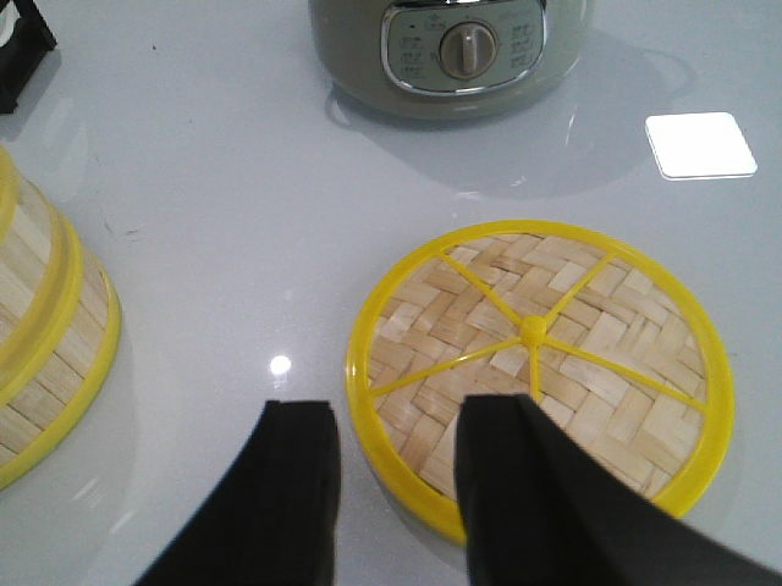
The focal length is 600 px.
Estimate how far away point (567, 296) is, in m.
0.359
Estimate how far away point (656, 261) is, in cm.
41.5
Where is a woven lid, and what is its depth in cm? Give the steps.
Pixel: (546, 310)
Edge pixels: (349, 396), (724, 352)
Apparent size = sqrt((724 - 349)^2 + (396 - 352)^2) = 378 px
True size ≈ 21.7 cm
Depth = focal length * true size / apparent size = 600 * 21.7 / 378 = 34.4 cm
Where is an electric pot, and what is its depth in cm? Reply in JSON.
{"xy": [417, 57], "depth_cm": 44.3}
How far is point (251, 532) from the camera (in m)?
0.077
